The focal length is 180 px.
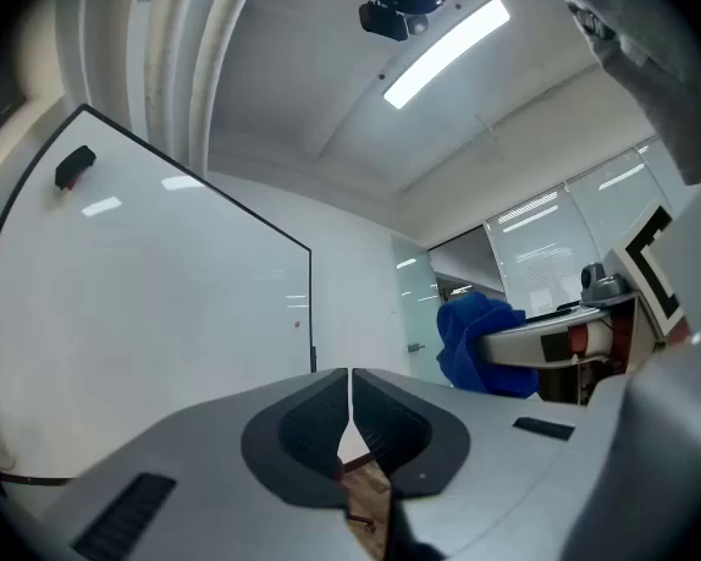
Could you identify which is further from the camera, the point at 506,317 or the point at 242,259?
the point at 242,259

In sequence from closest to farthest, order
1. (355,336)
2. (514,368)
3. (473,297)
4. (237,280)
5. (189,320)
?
(514,368) → (473,297) → (189,320) → (237,280) → (355,336)

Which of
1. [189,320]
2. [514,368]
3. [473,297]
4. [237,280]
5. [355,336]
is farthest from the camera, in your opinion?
[355,336]

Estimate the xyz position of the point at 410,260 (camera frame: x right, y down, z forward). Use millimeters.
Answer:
(815, -264, 2399)

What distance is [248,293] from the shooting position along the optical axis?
674 millimetres

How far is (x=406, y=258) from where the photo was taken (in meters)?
2.35

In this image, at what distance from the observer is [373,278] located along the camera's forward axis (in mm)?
1919

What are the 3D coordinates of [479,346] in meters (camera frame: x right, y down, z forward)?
(0.105, 0.055, 0.127)

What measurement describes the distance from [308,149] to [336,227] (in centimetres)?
120.8

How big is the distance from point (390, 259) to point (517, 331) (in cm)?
211.8

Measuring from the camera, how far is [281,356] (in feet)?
2.56

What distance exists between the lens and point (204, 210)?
1.694 feet

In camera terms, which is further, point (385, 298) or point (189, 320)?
point (385, 298)

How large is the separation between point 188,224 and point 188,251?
87mm

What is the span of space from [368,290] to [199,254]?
149.9 cm

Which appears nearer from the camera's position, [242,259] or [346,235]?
[242,259]

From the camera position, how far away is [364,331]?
1654 millimetres

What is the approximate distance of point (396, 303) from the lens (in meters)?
2.00

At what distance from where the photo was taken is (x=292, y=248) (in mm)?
962

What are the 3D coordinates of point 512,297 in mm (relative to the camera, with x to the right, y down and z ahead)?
(1948, 215, 1782)

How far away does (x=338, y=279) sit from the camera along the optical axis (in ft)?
5.48

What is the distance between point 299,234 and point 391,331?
4.304 feet

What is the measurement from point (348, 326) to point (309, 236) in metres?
0.88
